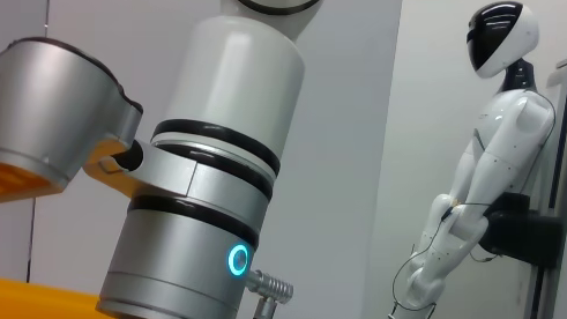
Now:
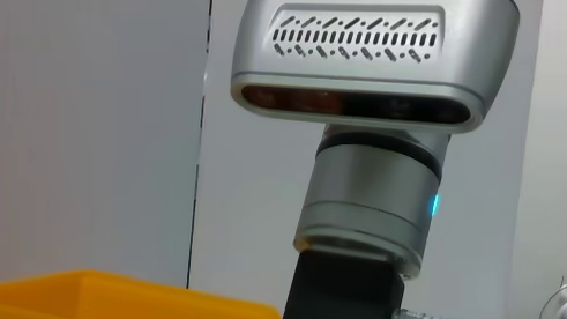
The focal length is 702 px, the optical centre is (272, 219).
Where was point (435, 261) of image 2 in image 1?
[297, 238]
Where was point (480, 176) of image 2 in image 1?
[343, 151]
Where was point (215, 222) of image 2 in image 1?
[60, 196]
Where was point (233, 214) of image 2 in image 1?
[81, 188]
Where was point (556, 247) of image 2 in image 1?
[407, 216]
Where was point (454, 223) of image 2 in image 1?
[316, 199]
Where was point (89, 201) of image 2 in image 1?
out of view
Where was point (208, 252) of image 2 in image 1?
[52, 230]
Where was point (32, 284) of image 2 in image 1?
out of view
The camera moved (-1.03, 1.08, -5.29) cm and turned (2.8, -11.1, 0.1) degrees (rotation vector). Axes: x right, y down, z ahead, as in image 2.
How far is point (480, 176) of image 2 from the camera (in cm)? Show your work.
Same point in image 1: (343, 151)
Lens distortion: small
Without the rotation = (343, 151) rotated by (-2.8, 11.1, -0.1) degrees = (484, 183)
Disparity in y = 183 - 176 = 7 px, too small to triangulate
Estimated depth ~ 82.5 cm
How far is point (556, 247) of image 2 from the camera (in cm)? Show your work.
Same point in image 1: (407, 216)
Lens distortion: small
Without the rotation = (407, 216) rotated by (-2.8, 11.1, -0.1) degrees = (556, 251)
Disparity in y = 251 - 247 = 4 px, too small to triangulate
Estimated depth ~ 255.5 cm
